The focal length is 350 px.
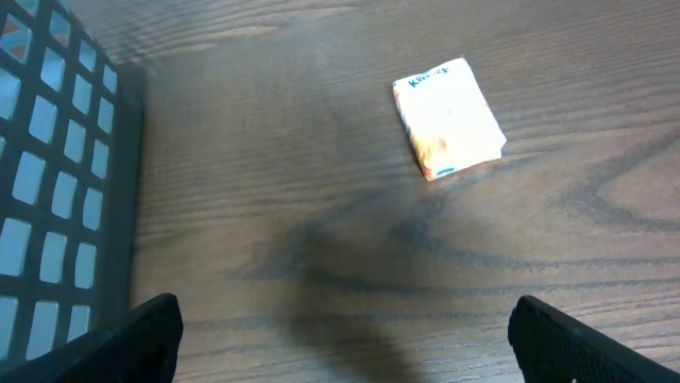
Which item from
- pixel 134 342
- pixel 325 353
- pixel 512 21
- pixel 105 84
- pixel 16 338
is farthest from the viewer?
pixel 512 21

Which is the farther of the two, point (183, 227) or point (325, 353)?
point (183, 227)

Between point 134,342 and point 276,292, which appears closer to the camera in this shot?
point 134,342

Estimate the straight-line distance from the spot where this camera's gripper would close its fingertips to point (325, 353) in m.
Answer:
0.136

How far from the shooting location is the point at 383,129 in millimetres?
262

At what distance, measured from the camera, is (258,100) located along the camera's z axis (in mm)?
291

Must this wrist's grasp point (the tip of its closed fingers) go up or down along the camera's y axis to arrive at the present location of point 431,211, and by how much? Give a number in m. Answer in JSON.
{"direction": "up", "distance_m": 0.021}

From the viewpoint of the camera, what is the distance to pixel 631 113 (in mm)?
235

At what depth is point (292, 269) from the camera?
0.773 feet

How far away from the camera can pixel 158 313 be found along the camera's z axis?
0.087m

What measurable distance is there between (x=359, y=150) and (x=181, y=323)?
0.184 m

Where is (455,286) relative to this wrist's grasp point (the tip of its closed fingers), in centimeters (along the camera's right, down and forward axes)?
(7.1, 2.5, 12.0)

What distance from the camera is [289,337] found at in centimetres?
22.0

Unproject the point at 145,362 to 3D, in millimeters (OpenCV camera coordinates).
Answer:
(-48, 41, 82)

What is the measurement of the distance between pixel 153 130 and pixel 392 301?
9.63 inches

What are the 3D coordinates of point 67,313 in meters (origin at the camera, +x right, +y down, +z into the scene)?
(-0.147, 0.065, 0.183)

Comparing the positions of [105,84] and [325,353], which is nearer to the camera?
[325,353]

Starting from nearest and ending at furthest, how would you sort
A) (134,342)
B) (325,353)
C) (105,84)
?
(134,342) → (325,353) → (105,84)

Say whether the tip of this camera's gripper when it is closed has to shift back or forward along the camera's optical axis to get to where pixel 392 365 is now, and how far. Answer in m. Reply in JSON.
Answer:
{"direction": "forward", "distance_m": 0.110}

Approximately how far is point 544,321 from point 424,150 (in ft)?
0.526

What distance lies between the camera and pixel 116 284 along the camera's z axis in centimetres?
23.3

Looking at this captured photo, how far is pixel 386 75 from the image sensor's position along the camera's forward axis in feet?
0.915

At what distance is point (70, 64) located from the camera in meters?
0.210

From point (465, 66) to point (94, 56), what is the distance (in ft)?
0.841

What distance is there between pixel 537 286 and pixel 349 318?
116mm

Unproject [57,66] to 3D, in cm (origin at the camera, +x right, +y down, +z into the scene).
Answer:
(-16.6, -7.3, 19.9)

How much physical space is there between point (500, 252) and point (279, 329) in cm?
15.0
